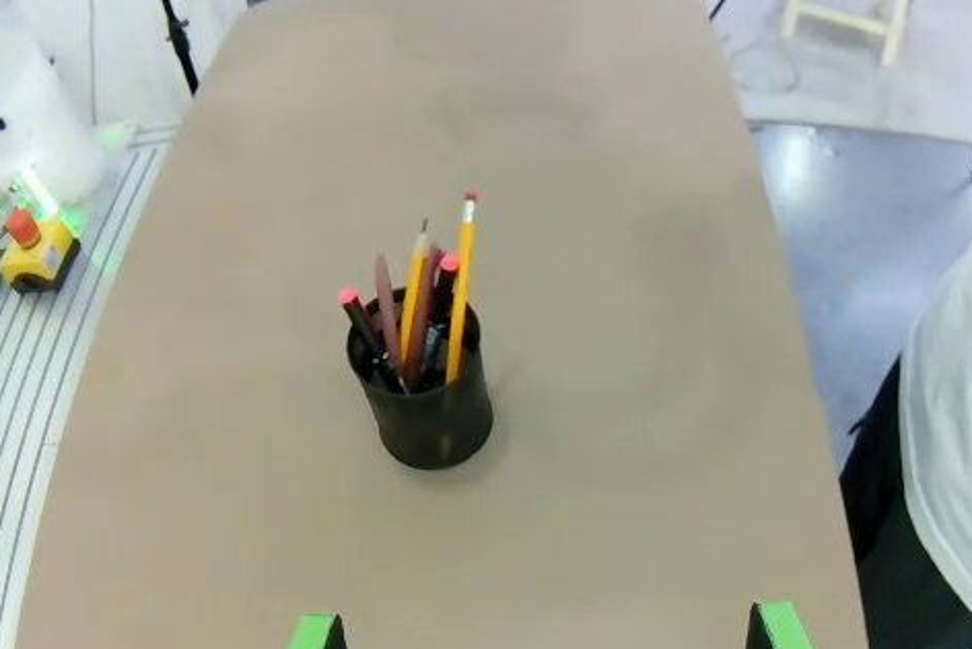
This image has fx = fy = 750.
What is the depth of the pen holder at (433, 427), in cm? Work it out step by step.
True size ≈ 7.4 cm
Edges: (370, 406), (485, 381)
Apparent size = √((485 - 370)² + (406 - 381)²) = 118 px
Depth = focal length · true size / apparent size = 750 · 7.4 / 118 = 47.0 cm
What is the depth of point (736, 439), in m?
0.516
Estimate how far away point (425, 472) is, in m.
0.508
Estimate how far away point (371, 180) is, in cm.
65.8
